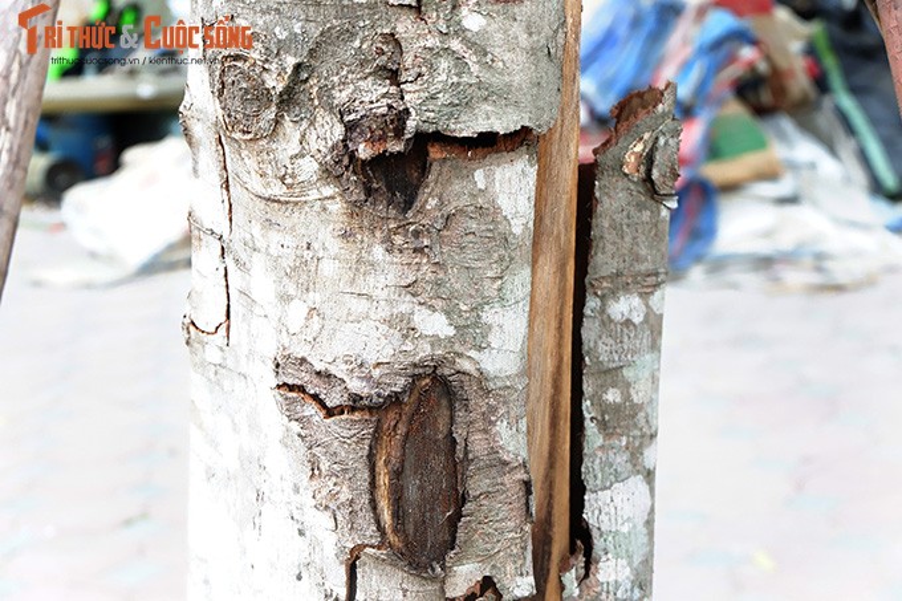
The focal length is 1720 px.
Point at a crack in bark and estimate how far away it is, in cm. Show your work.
Position in the image: (321, 403)
Opposite edges: (276, 389), (377, 414)
Size in the image = sqrt((377 - 276)**2 + (414 - 389)**2) = 104 px
Real size ~ 6.4 cm
Distance from the camera = focal length * real size / size in the image = 1720 * 6.4 / 104 = 105.8 cm
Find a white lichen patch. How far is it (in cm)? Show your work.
Position in the image: (516, 191)
Opposite edges: (514, 161), (519, 234)
Size in the image = sqrt((519 - 514)**2 + (234 - 161)**2) = 73 px
Real size ~ 4.6 cm
Distance from the camera = focal length * real size / size in the image = 1720 * 4.6 / 73 = 108.4 cm
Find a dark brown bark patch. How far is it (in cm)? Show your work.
Position in the image: (418, 475)
Opposite edges: (418, 569), (419, 378)
Size in the image = sqrt((419 - 418)**2 + (569 - 378)**2) = 191 px
Real size ~ 12.1 cm
Distance from the camera = focal length * real size / size in the image = 1720 * 12.1 / 191 = 109.0 cm
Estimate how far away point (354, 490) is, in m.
1.07
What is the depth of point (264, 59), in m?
1.01
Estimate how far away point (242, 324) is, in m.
1.11
